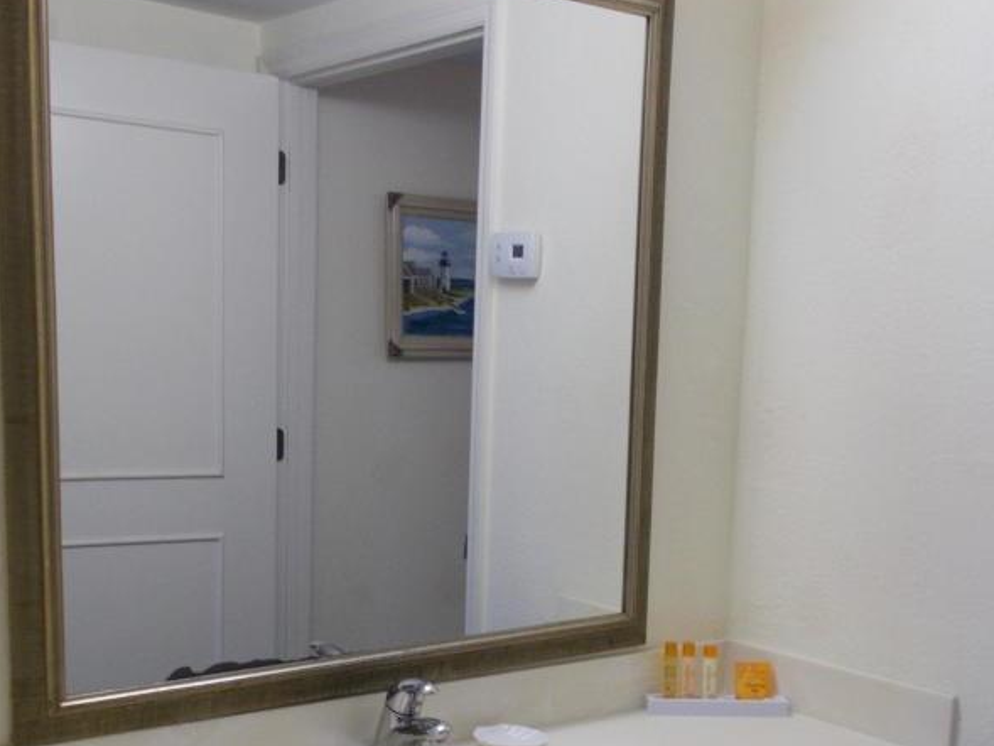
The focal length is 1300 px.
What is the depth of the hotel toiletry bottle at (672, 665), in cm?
238.4
